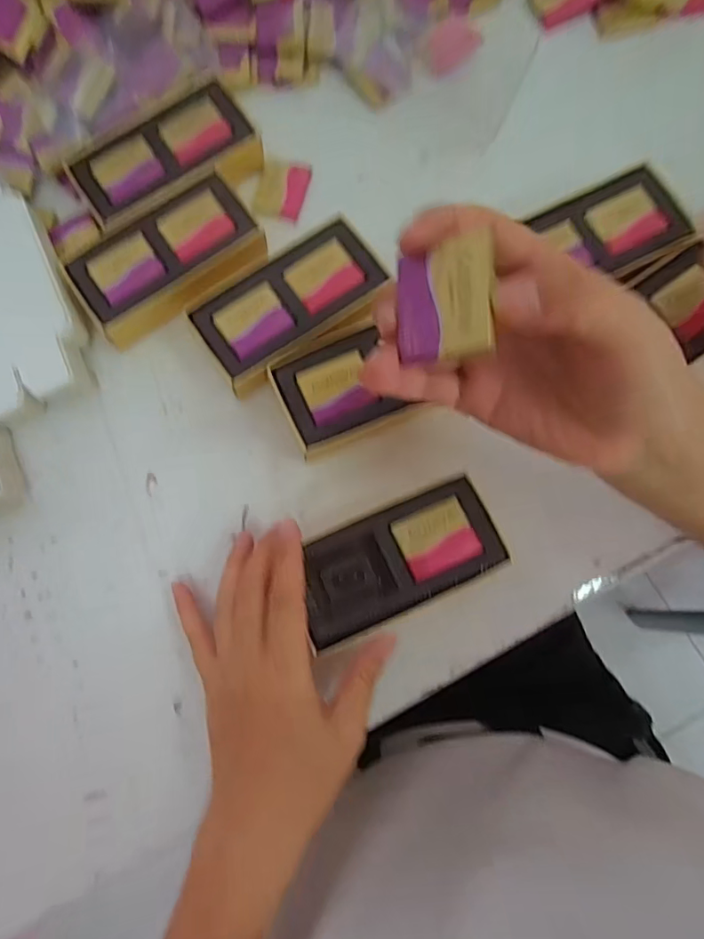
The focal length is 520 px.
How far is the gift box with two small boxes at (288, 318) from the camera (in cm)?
31.5
